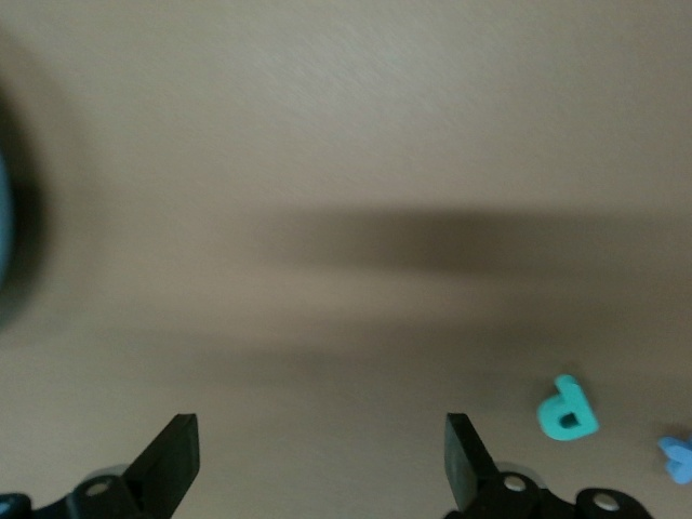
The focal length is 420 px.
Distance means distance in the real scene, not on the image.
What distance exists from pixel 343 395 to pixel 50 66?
0.734 ft

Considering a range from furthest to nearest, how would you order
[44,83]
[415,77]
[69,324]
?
1. [69,324]
2. [44,83]
3. [415,77]

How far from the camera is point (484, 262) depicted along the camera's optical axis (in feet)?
0.67

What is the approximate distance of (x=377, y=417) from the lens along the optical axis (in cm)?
23.5

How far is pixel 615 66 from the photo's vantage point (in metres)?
0.17

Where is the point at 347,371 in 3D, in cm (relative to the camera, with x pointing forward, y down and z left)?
(22.9, 5.9, 0.1)

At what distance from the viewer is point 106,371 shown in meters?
0.25

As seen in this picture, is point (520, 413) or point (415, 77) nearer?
point (415, 77)

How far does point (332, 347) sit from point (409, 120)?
12.2cm

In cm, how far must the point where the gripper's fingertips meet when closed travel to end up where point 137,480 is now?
7.0

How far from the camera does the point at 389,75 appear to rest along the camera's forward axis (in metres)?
0.18

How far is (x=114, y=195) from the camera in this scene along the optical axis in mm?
217

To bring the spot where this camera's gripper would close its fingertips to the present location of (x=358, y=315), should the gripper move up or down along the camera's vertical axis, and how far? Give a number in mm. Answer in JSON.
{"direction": "up", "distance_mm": 36}

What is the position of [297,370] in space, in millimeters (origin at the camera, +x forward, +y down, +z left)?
(233, 59, 29)

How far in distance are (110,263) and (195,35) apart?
127 mm

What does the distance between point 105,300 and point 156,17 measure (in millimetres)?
149

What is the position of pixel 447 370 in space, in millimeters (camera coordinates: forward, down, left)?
(222, 56, -52)

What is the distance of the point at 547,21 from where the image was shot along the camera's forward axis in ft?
0.56

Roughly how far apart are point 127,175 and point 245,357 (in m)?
0.12

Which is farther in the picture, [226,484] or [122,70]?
[226,484]

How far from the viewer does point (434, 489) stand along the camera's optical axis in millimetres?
244

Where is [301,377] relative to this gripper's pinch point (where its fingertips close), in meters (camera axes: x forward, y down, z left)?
(0.070, 0.001, 0.017)

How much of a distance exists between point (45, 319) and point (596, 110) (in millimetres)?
308

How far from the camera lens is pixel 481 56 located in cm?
17.9

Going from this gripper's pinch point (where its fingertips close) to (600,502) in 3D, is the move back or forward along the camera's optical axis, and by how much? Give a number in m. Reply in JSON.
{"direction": "back", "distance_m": 0.069}

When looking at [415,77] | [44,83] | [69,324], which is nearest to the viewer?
[415,77]

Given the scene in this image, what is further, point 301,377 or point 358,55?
point 301,377
